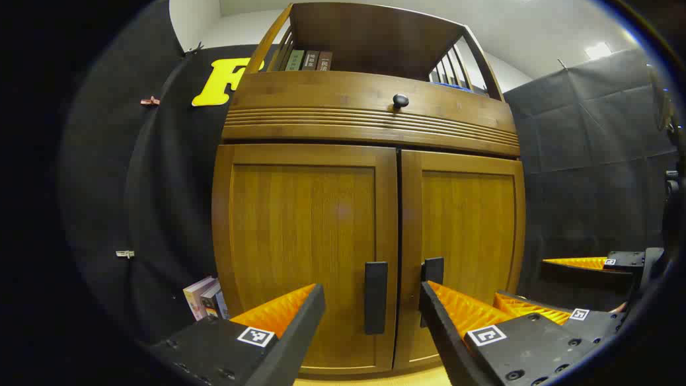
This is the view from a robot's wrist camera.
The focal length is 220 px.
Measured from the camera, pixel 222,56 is 0.691 metres away.
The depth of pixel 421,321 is 0.281 metres.
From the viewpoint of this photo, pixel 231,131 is 0.293 metres away.
